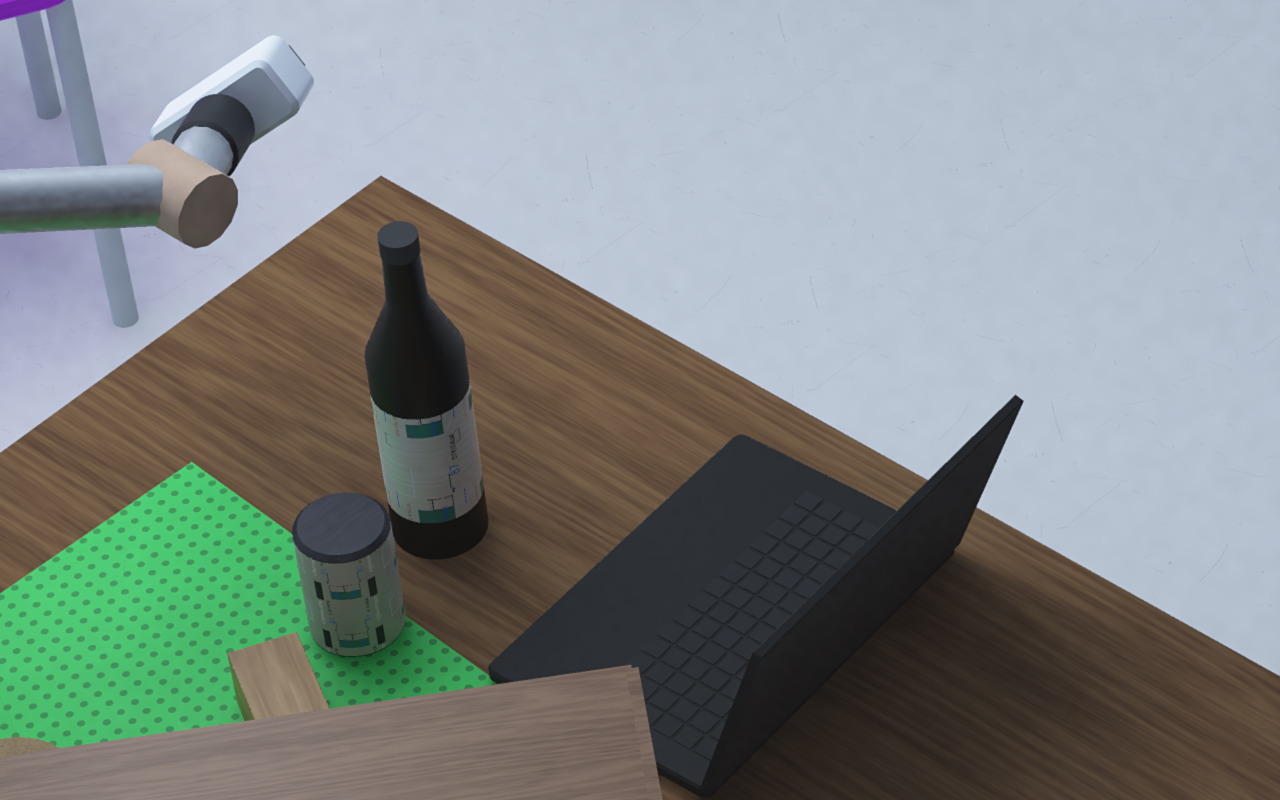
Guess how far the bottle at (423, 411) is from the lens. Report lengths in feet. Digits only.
9.8
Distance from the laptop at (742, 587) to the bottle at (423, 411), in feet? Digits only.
0.9
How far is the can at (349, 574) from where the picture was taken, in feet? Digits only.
9.7
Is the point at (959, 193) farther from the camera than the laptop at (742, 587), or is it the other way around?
point at (959, 193)
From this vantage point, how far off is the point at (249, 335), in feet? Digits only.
10.9
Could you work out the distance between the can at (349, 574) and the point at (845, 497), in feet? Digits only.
1.3
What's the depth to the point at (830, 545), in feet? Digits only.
10.1
